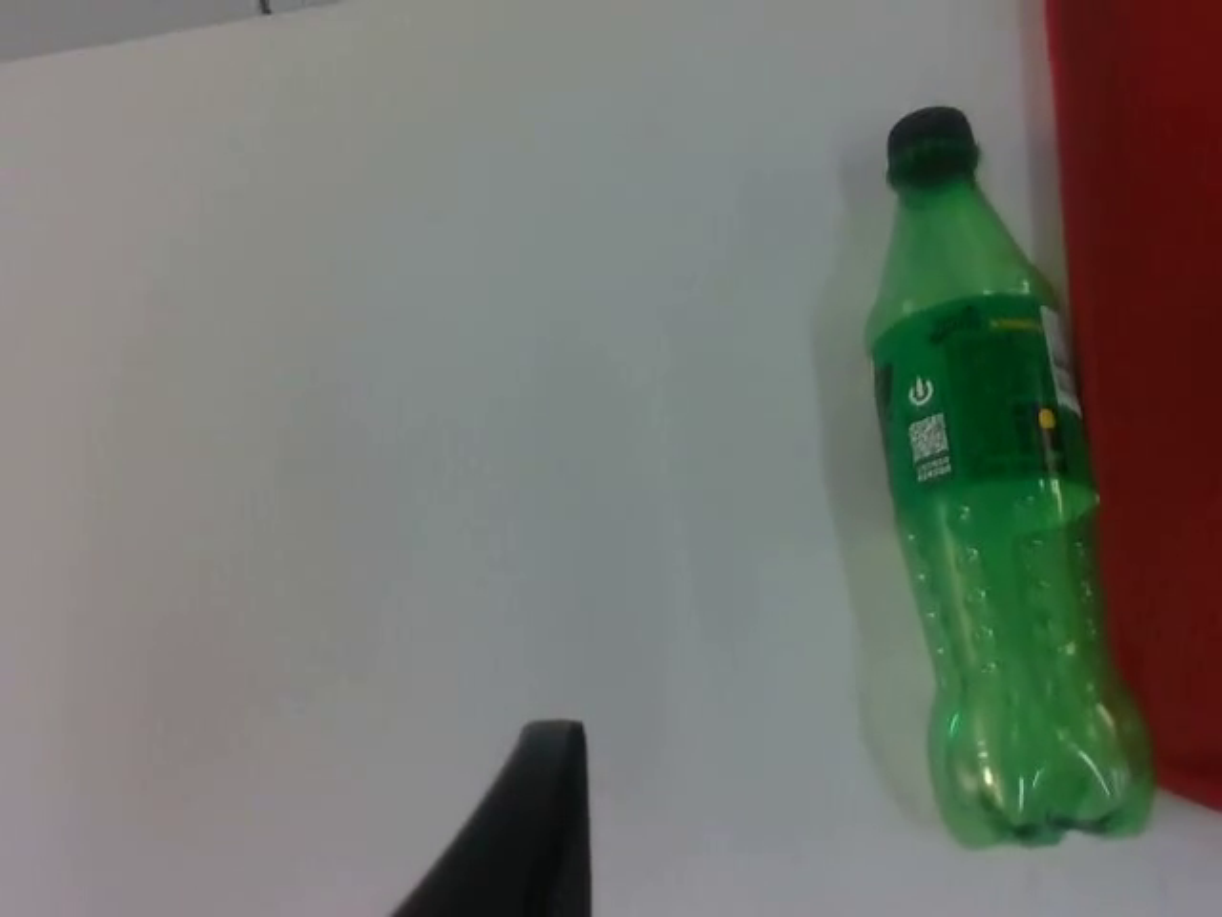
**Question:** In the sentence 'the black cap at pixel (930,144) is ___ than the bottle at pixel (1037,734)', which word makes the sentence true, smaller or bigger?
(a) smaller
(b) bigger
**Answer:** a

**Question:** If this photo were rotated 180 degrees, which would then sit nearer the top edge, the bottle at pixel (1037,734) or the black cap at pixel (930,144)?
(a) the bottle
(b) the black cap
**Answer:** a

**Question:** If a robot planned a grasp for the bottle at pixel (1037,734) assuming it was the size of the black cap at pixel (930,144), would it underestimate or overestimate the object's width?
(a) overestimate
(b) underestimate
**Answer:** b

**Question:** For the quickest grab of the black cap at pixel (930,144), should the gripper parked at the left or right edge of the picture be used?
(a) right
(b) left
**Answer:** a

